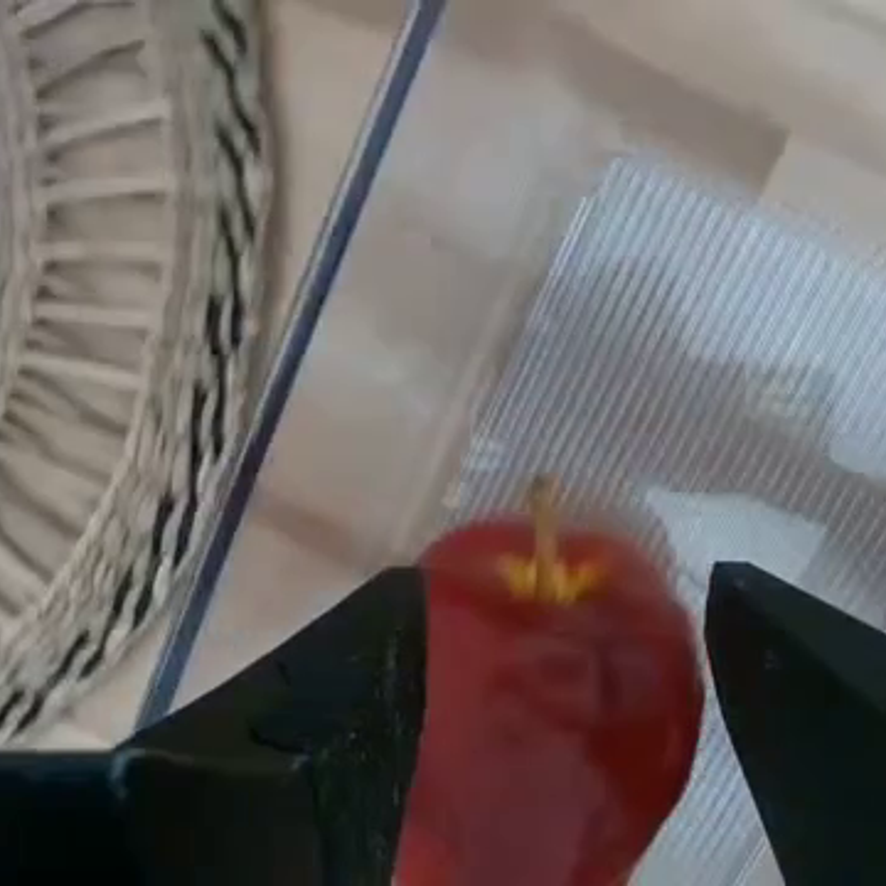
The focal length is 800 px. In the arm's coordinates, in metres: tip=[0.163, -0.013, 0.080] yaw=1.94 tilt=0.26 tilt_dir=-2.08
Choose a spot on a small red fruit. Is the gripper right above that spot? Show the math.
Small red fruit: pixel (547, 678)
Spot straight below the gripper: (610, 465)
Error right in the image ≈ -0.008 m
Error up in the image ≈ -0.025 m
Image right, in the arm's axes = (cos(yaw), sin(yaw)) = (cos(1.94), sin(1.94)) = (-0.361, 0.933)
Image up, in the arm's axes = (-sin(yaw), cos(yaw)) = (-0.933, -0.361)
Move = error right · image right + error up · image up = -0.008 · (-0.361, 0.933) + (-0.025) · (-0.933, -0.361) = (0.026, 0.002) m
Target = tip + move = (0.163, -0.013) + (0.026, 0.002) = (0.189, -0.011) m
Length of the move = √(0.026² + 0.002²) = 0.026 m
Lined up (within 0.02 m)? 0.026 ≥ 0.02, so no
